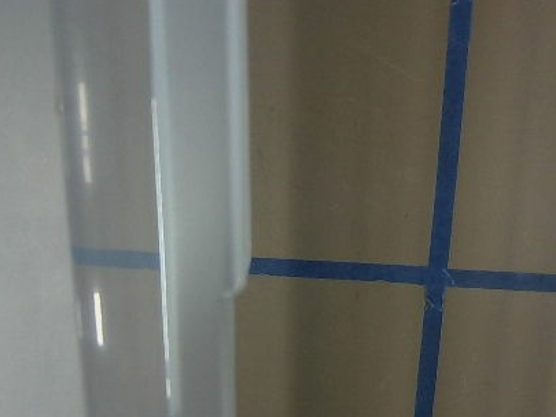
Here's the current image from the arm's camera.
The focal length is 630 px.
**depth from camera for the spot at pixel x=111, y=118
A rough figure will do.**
approx. 0.32 m

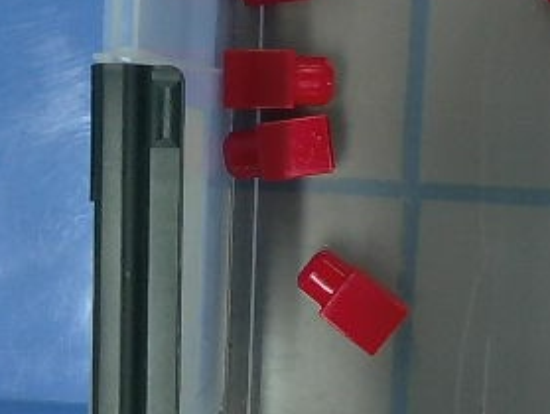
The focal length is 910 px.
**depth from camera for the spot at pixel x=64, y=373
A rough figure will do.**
approx. 0.53 m

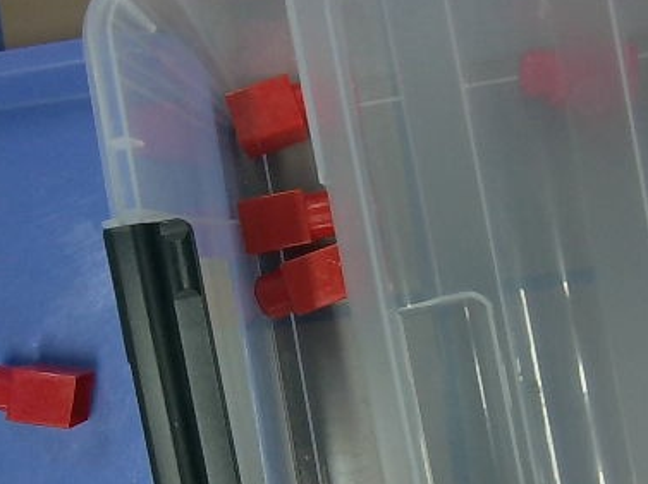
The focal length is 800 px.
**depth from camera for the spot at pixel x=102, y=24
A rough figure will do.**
approx. 0.32 m

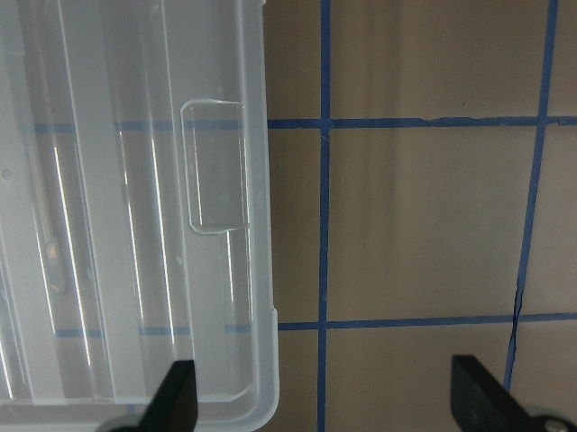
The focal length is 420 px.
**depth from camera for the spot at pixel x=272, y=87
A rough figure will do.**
approx. 0.44 m

